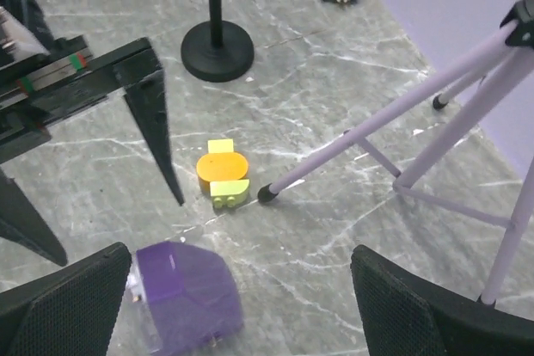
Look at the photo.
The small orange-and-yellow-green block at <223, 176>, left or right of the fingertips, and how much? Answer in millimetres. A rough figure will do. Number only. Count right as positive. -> -31
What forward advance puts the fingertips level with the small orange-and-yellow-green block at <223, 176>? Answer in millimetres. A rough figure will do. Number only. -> 237
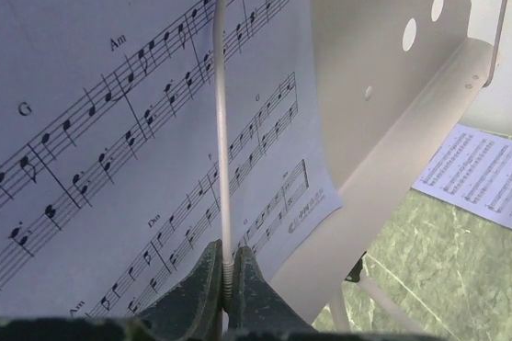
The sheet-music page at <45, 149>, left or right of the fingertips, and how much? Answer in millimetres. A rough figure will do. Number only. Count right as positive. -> -57
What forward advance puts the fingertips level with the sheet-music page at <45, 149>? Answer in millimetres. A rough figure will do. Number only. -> 9
